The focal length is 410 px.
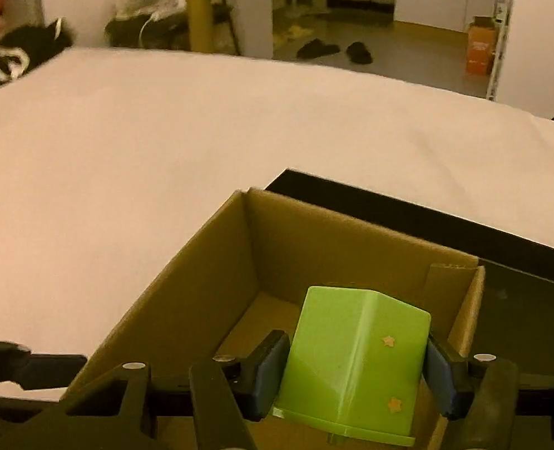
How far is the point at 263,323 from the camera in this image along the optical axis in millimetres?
277

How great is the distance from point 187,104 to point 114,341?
490 mm

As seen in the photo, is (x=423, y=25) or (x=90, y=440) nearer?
(x=90, y=440)

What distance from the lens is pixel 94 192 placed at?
1.469ft

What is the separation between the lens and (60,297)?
328mm

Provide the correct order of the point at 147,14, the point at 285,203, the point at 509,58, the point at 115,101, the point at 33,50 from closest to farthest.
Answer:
the point at 285,203
the point at 115,101
the point at 33,50
the point at 509,58
the point at 147,14

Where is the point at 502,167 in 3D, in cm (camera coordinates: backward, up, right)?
(-42.7, 7.0, 25.6)

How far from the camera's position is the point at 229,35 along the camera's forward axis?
1.64 metres

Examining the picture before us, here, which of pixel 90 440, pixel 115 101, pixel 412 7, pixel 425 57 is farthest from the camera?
pixel 412 7

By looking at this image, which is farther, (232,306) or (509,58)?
(509,58)

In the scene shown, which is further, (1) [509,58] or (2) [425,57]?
(2) [425,57]

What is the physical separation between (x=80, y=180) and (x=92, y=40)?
4.381ft

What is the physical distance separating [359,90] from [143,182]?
34.7cm

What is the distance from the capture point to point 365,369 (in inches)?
4.21

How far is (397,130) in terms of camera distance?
0.50 m

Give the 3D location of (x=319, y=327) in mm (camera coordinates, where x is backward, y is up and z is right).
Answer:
(-120, -30, 12)

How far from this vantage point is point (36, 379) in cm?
15.7

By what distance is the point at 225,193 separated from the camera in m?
0.42

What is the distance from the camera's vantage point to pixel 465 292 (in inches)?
7.86

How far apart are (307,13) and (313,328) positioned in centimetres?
311.5

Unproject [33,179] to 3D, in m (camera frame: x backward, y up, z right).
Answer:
(-0.492, 0.063, -0.334)

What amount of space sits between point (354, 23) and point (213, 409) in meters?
2.87

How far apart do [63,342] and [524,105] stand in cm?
153.5
